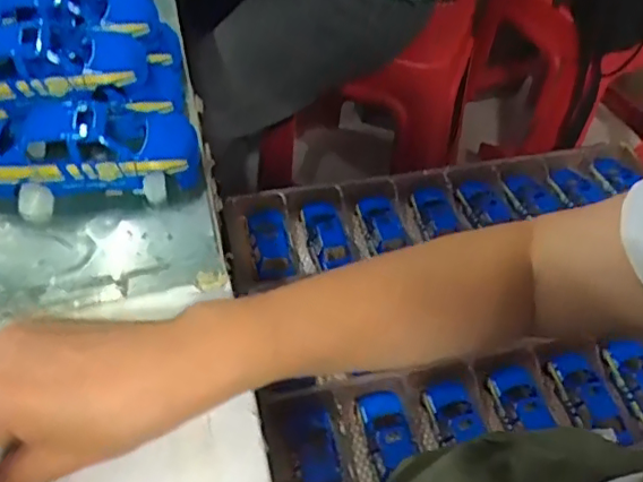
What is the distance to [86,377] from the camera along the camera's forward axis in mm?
266

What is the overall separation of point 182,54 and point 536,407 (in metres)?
0.521

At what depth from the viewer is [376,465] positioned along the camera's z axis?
2.254 ft

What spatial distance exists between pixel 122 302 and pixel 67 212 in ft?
0.265

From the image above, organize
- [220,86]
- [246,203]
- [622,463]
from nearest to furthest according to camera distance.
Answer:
[622,463], [246,203], [220,86]

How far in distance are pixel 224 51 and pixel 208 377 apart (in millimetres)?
735

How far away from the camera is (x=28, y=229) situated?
399mm

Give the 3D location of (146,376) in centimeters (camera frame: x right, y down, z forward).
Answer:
(-7.4, 5.7, 28.0)

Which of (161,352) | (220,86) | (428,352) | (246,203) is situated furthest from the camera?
(220,86)

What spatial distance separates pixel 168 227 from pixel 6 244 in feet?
0.295

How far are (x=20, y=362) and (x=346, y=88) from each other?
2.835 feet

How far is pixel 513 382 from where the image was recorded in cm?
73.5

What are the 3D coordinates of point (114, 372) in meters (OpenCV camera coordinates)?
(-0.084, 0.054, 0.272)

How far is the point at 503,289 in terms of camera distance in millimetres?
351

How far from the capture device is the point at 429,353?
1.156 feet

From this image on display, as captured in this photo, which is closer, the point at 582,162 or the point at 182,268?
the point at 182,268

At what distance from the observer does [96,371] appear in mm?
268

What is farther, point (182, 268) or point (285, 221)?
point (285, 221)

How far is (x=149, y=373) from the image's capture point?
28.1cm

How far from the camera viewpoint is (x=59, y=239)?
396 mm

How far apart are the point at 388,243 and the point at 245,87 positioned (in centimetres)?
32.6

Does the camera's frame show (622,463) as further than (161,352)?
Yes

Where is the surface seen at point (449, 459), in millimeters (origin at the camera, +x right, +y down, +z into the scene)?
(100, 170, 493)
